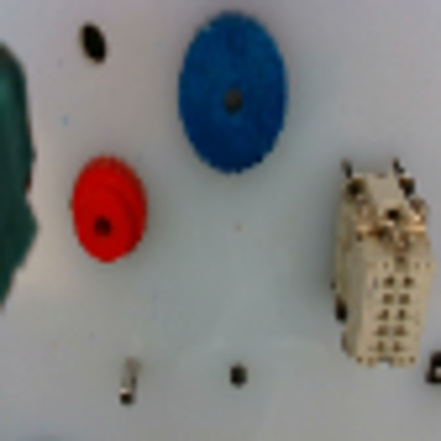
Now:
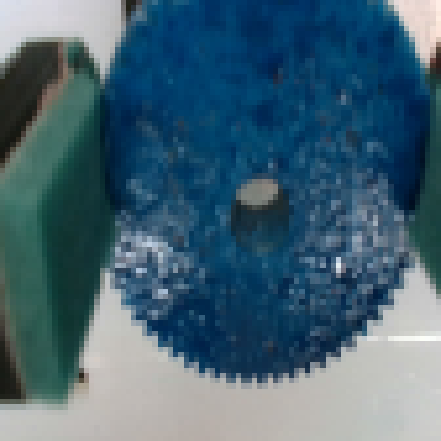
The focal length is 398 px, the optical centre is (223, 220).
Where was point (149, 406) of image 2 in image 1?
out of view
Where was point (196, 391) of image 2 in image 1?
out of view
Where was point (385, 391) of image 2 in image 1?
out of view
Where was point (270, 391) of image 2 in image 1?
out of view
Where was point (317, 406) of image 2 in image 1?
out of view
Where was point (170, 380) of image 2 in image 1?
out of view
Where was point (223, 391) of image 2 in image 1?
out of view
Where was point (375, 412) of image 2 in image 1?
out of view
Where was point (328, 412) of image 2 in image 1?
out of view
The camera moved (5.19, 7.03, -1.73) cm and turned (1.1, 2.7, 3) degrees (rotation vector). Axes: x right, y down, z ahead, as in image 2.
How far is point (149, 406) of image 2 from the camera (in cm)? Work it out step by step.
Match in image 1: out of view, so can't triangulate
Estimated depth ≈ 38.4 cm
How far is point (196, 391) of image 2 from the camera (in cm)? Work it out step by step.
Match in image 1: out of view, so can't triangulate
Estimated depth ≈ 38.0 cm
